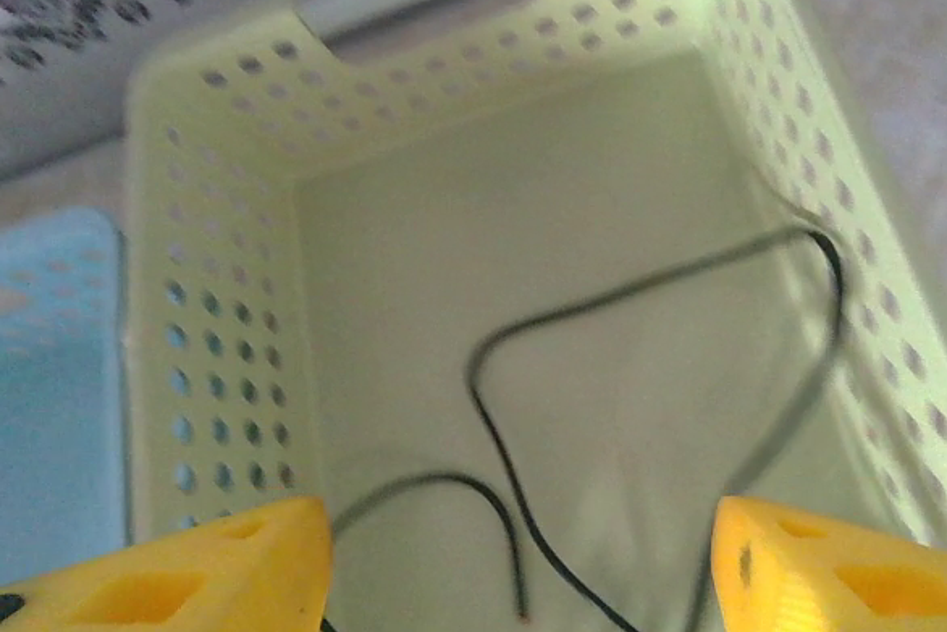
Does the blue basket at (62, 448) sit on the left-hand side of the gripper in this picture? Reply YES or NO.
YES
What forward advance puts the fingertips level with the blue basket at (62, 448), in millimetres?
153 millimetres more.
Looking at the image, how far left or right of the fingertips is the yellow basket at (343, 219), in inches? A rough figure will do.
My estimate is 3 inches left.
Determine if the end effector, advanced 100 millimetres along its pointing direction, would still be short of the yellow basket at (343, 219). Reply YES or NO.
YES
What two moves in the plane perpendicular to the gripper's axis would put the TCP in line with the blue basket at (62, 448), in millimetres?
Shift 202 millimetres left and 112 millimetres down.
